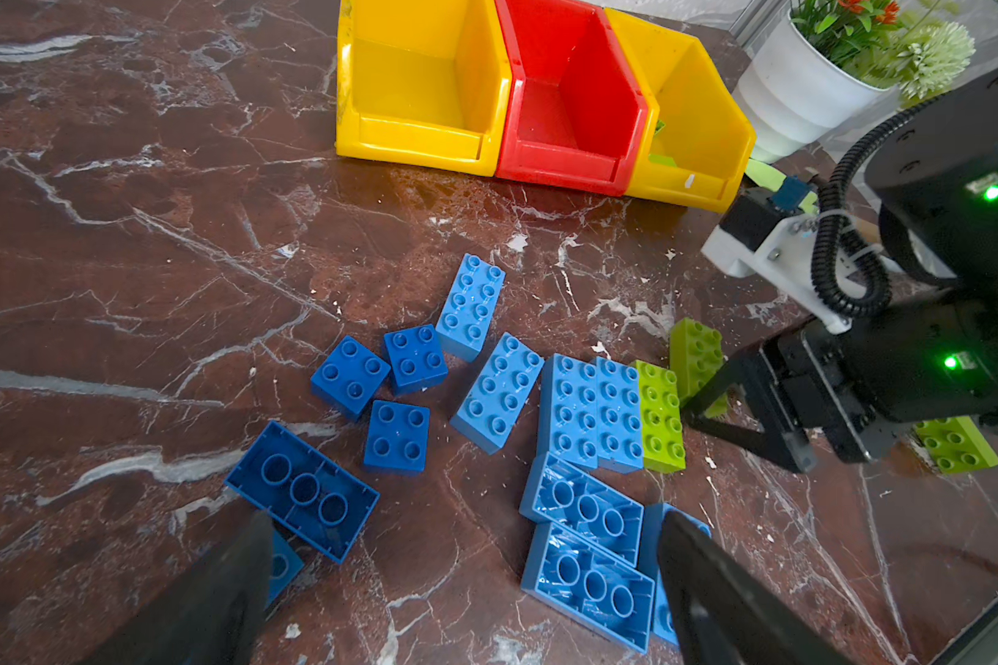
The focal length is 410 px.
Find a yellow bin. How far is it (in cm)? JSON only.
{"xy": [422, 49], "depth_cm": 40.7}
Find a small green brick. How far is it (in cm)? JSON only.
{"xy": [663, 441], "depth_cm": 27.0}
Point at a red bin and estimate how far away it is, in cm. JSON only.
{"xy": [577, 113], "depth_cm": 41.8}
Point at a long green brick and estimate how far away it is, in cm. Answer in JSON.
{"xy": [695, 342], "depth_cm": 31.4}
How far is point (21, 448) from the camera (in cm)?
18.8
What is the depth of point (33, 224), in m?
0.234
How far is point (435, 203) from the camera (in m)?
0.330
